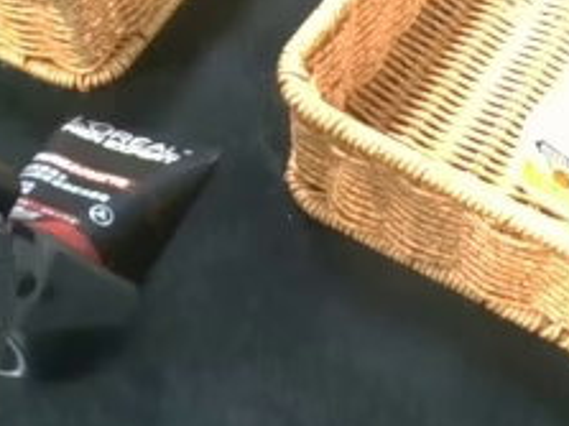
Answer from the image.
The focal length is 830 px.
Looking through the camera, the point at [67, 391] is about 314 mm away.
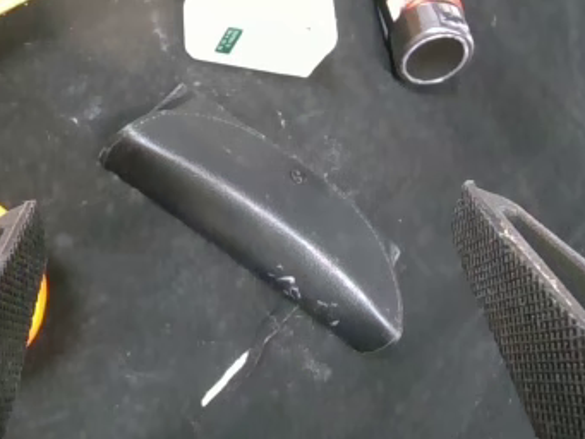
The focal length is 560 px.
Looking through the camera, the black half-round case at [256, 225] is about 273 mm away.
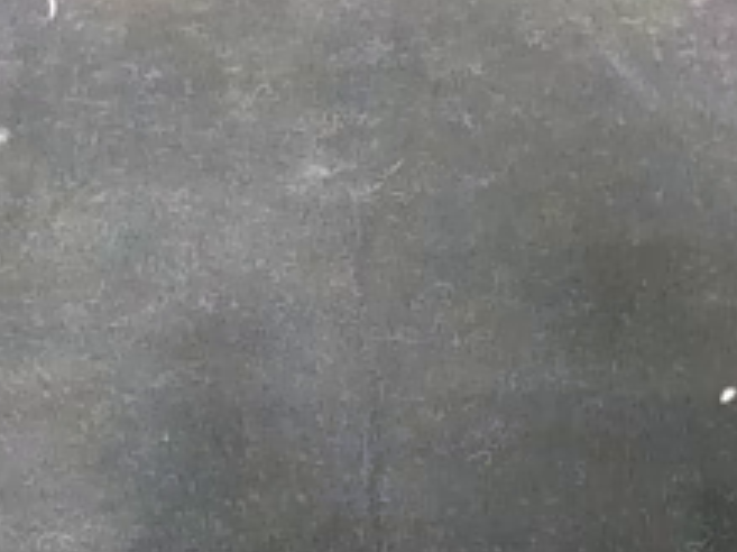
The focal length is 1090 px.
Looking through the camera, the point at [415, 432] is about 203 mm away.
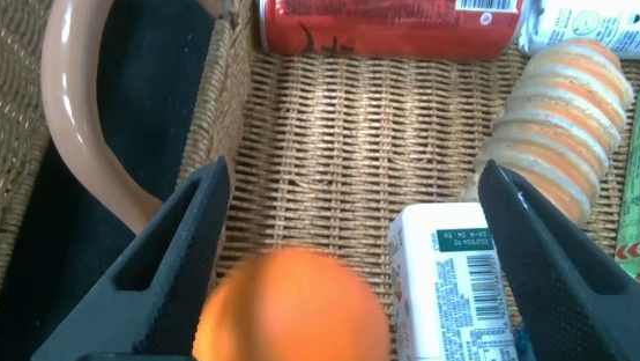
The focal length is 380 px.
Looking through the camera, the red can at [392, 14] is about 205 mm away.
